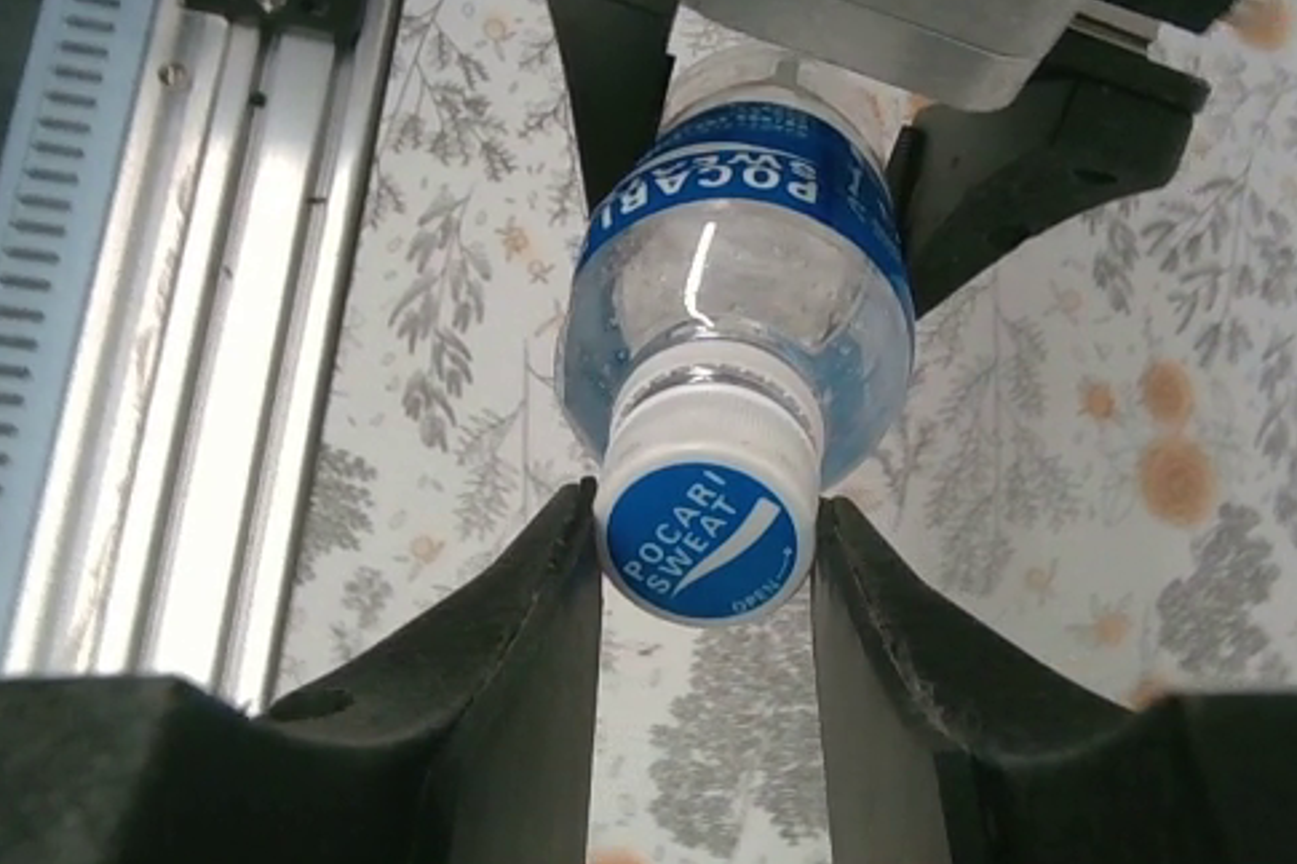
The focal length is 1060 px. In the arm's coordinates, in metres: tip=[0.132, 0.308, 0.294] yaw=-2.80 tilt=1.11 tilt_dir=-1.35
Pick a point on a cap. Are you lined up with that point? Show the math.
Cap: at (704, 525)
Where the gripper would land if it went straight down: (712, 516)
Gap right in the image ≈ -0.004 m
Gap up in the image ≈ -0.003 m
Image right, in the arm's axes = (cos(yaw), sin(yaw)) = (cos(-2.80), sin(-2.80)) = (-0.942, -0.335)
Image up, in the arm's axes = (-sin(yaw), cos(yaw)) = (0.335, -0.942)
Move = gap right × image right + gap up × image up = -0.004 × (-0.942, -0.335) + (-0.003) × (0.335, -0.942) = (0.003, 0.004) m
Goal = tip + move = (0.132, 0.308) + (0.003, 0.004) = (0.135, 0.312) m
Length of the move = √(0.003² + 0.004²) = 0.005 m
Lined up (within 0.02 m)? 0.005 < 0.02, so yes
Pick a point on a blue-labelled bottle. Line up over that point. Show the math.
Blue-labelled bottle: at (734, 266)
Where the gripper would land if it went straight down: (712, 516)
Gap right in the image ≈ 0.004 m
Gap up in the image ≈ 0.039 m
Image right, in the arm's axes = (cos(yaw), sin(yaw)) = (cos(-2.80), sin(-2.80)) = (-0.942, -0.335)
Image up, in the arm's axes = (-sin(yaw), cos(yaw)) = (0.335, -0.942)
Move = gap right × image right + gap up × image up = 0.004 × (-0.942, -0.335) + 0.039 × (0.335, -0.942) = (0.009, -0.038) m
Goal = tip + move = (0.132, 0.308) + (0.009, -0.038) = (0.141, 0.270) m
Length of the move = √(0.009² + (-0.038)²) = 0.039 m
Already lined up (within 0.02 m)? 0.039 ≥ 0.02, so no
